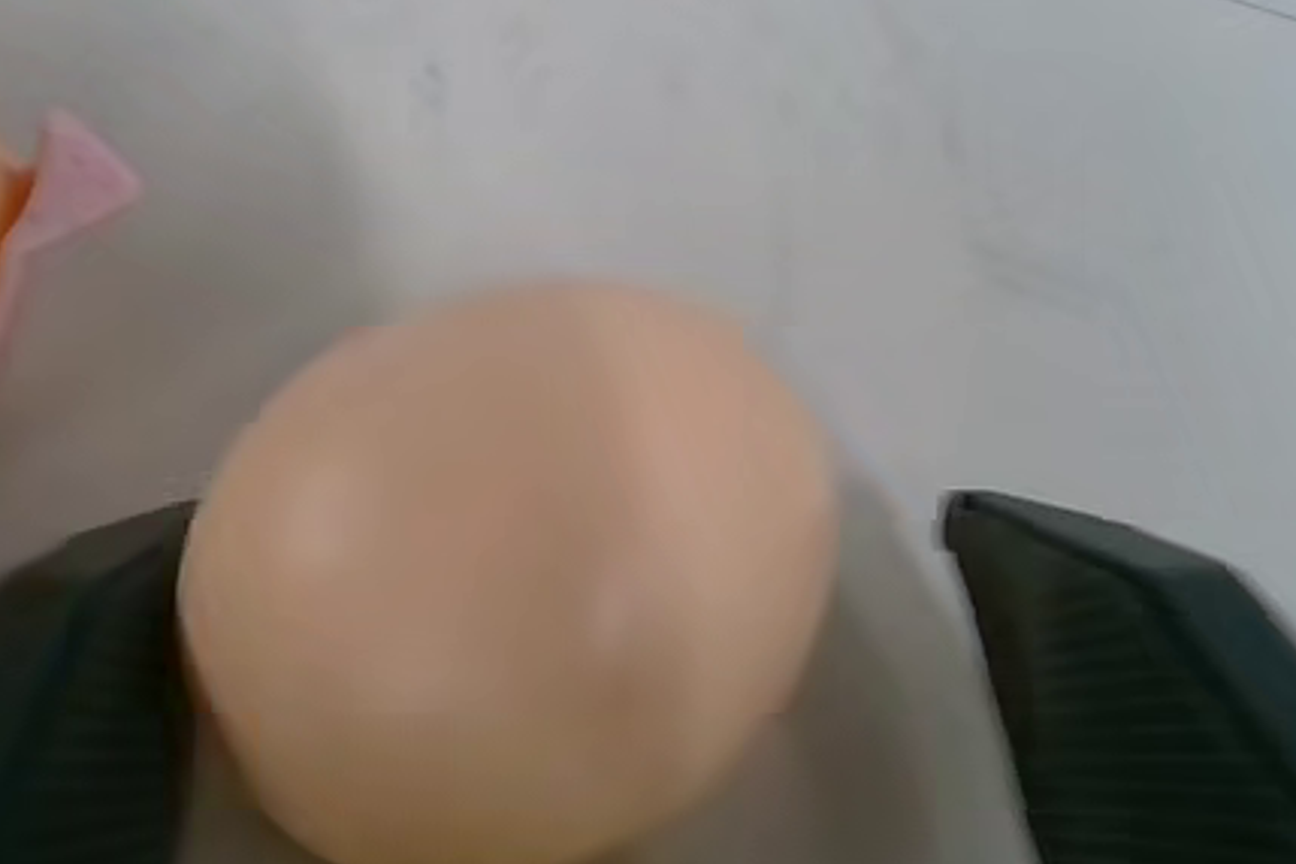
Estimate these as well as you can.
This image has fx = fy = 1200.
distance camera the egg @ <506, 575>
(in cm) 7.3
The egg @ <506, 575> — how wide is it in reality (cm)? 4.6
